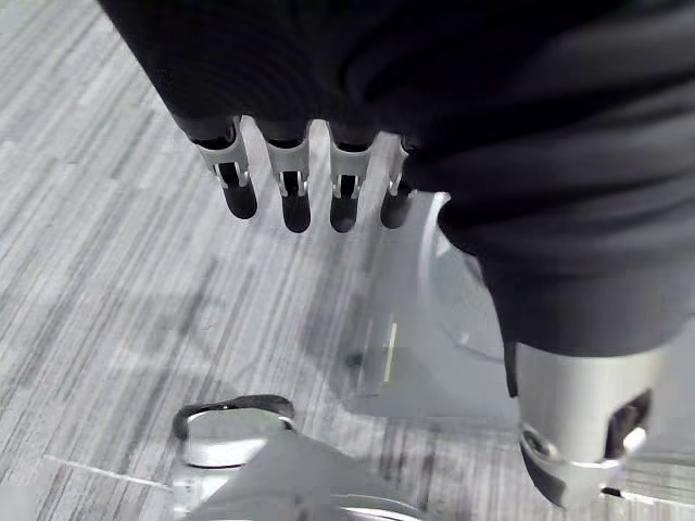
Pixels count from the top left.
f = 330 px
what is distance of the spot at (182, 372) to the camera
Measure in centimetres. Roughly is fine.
About 54 centimetres.
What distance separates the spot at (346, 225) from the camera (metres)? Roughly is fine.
About 0.19 metres.
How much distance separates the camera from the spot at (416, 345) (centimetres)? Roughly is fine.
About 52 centimetres.
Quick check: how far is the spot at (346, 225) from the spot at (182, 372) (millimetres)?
About 484 millimetres.
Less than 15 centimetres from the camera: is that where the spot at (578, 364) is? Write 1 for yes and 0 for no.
1
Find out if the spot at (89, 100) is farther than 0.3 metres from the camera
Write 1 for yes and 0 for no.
1
